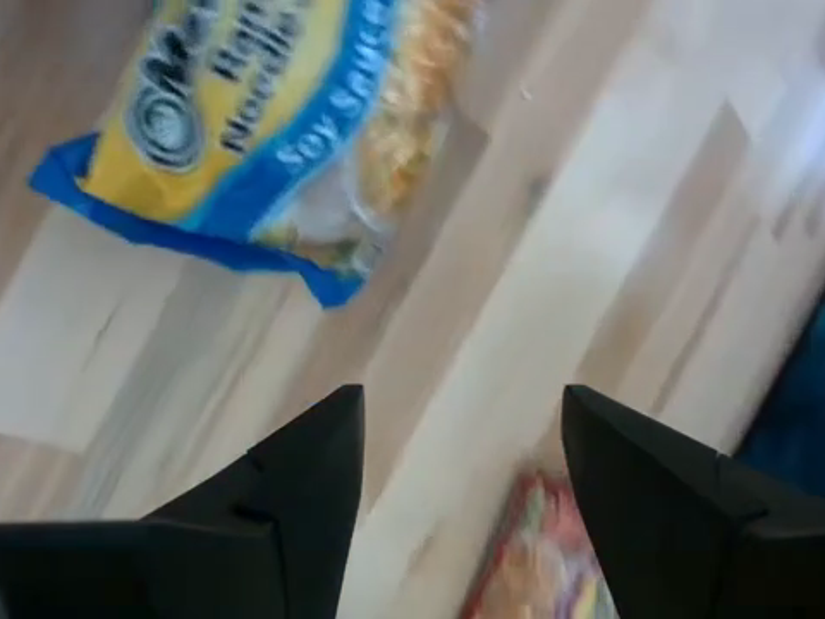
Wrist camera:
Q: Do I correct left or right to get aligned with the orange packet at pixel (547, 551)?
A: I'm going with right.
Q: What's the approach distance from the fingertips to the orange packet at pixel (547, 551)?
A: Estimated 15.8 cm.
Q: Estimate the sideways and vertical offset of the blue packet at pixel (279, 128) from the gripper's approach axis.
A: The gripper should go 4.7 cm left and 5.1 cm up.
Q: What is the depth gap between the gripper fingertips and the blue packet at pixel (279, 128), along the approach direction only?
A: Still 6.6 cm.
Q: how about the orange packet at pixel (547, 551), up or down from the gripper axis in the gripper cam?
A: Needs to go down.
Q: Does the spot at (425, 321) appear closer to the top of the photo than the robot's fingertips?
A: Yes.
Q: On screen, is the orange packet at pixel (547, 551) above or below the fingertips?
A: In the image, the orange packet at pixel (547, 551) is below the fingertips.
